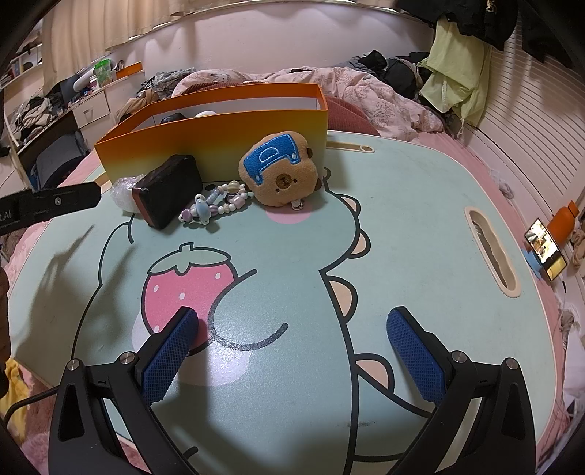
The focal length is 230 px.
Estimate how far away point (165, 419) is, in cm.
7.4
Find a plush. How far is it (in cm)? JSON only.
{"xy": [280, 170], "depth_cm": 14.2}
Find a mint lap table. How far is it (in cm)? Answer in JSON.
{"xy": [402, 226], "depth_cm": 15.3}
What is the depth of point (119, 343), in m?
0.096
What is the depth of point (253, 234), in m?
0.149
